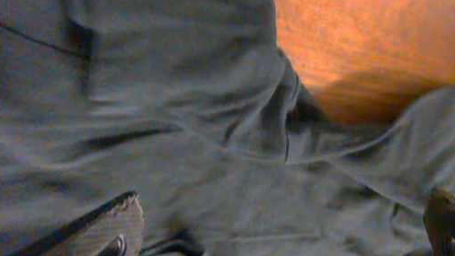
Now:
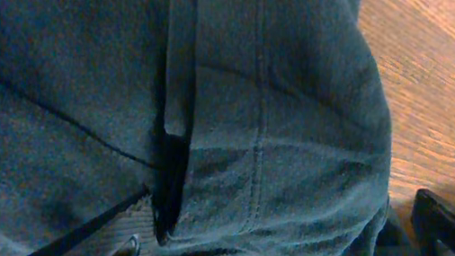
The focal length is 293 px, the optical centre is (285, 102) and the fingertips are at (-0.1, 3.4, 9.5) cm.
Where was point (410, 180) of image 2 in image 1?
[323, 69]
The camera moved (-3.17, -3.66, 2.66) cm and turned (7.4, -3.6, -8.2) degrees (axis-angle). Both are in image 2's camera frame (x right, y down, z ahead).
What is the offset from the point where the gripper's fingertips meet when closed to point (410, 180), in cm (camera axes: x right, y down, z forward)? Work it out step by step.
In image 1: (323, 69)
Lens distortion: small
Without the rotation = (323, 69) rotated by (-7.4, 3.6, 8.2) degrees = (343, 114)
Disparity in x = 343 - 410 = -67 px
Pixels from centre = 343 - 285 = 58 px
Depth = (focal length × move right - pixels from centre × move ahead) / disparity = (293 × (-3.17) - 58 × 2.66) / (-67) = (-928.81 - 154.28) / (-67) = -1083.09 / (-67) = 16.2 cm
Right of the camera = (x - centre x) × depth / focal length = (410 - 285) × 16.2 / 293 = 6.9 cm
Down from the camera = (y - centre y) × depth / focal length = (180 - 102) × 16.2 / 293 = 4.3 cm
From the fingertips = (right, down, depth) - fingertips = (6.9, 4.3, 16.2) - (-0.1, 3.4, 9.5) = (7.0, 0.9, 6.7) cm
Would the fingertips close on that exact spot? no
